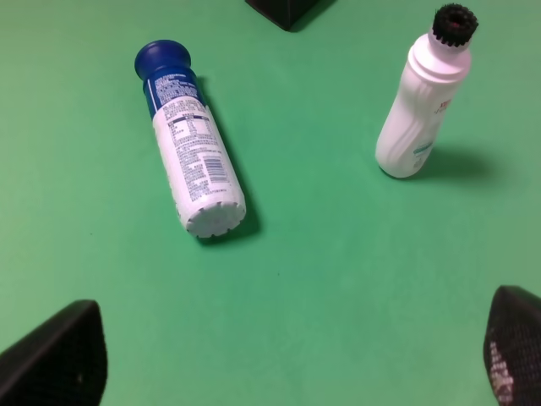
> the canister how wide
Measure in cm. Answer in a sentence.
That'd be about 4.7 cm.
